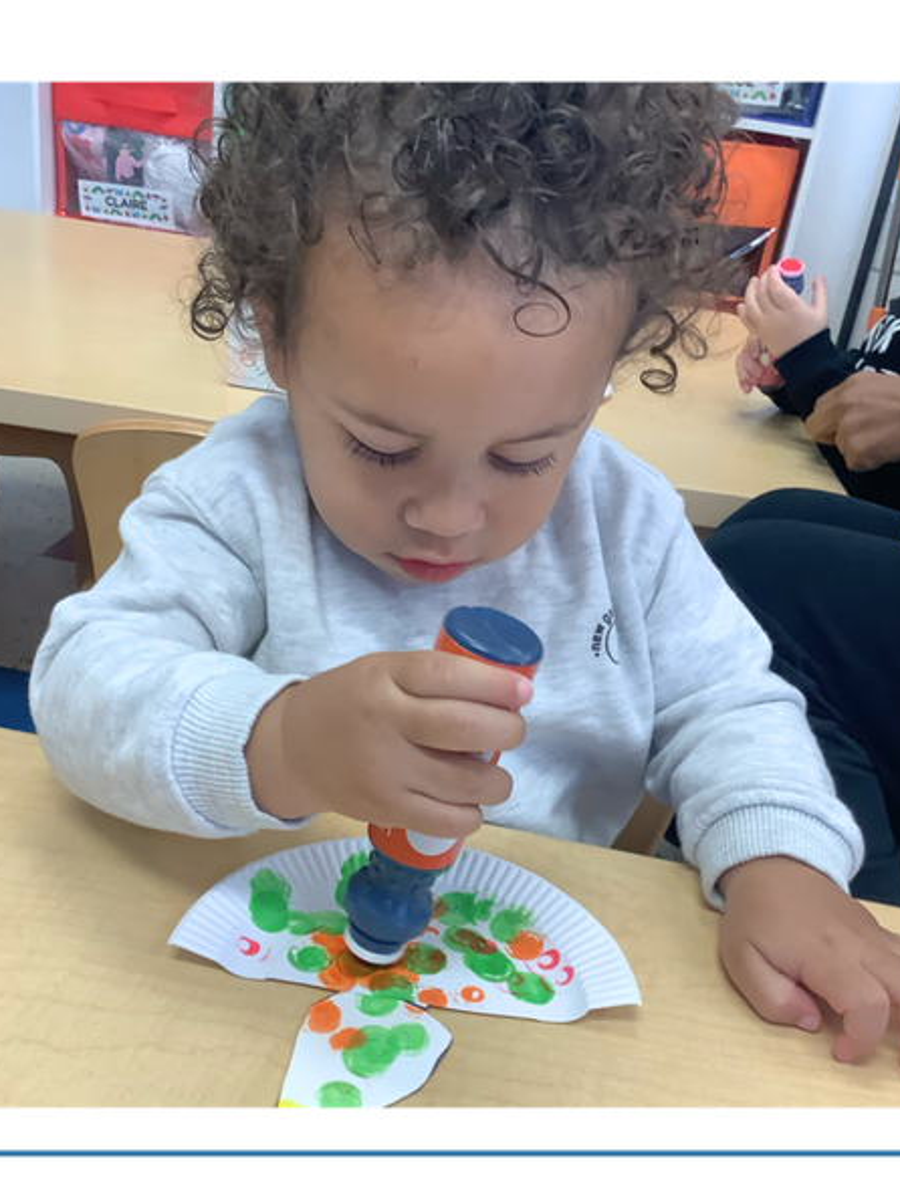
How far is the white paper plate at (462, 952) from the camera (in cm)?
51.9
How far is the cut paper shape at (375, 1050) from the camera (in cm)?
45.3
